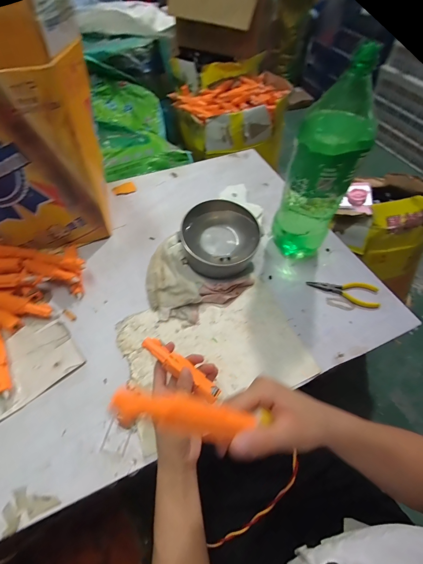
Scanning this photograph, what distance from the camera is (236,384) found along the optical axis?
1.342 feet

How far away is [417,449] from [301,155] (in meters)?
0.387

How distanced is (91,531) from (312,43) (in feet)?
8.402

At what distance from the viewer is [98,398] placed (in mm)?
390

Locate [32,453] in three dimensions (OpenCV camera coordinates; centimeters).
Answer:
(-22.5, 21.6, 34.9)

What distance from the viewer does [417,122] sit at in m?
1.297

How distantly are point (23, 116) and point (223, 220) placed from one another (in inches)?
12.56

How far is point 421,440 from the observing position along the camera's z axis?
0.317 metres

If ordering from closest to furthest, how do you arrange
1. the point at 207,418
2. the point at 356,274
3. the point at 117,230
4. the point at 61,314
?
the point at 207,418 < the point at 61,314 < the point at 356,274 < the point at 117,230

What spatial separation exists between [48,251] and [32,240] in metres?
0.038

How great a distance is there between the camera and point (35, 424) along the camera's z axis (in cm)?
36.8

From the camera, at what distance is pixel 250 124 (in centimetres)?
81.2

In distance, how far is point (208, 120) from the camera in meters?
0.828

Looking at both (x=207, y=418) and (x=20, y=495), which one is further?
(x=20, y=495)

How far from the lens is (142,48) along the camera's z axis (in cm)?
91.8

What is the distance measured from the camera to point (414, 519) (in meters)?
0.353

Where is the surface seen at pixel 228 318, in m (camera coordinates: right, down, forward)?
(0.029, 0.062, 0.474)

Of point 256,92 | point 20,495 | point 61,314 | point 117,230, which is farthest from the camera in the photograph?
point 256,92

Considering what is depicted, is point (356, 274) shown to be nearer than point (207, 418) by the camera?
No

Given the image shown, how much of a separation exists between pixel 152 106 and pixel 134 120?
0.078m

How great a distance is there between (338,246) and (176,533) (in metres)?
0.521

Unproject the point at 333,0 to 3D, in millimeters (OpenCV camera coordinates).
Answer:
(662, -1527, 1502)

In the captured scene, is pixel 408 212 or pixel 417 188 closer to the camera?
pixel 408 212
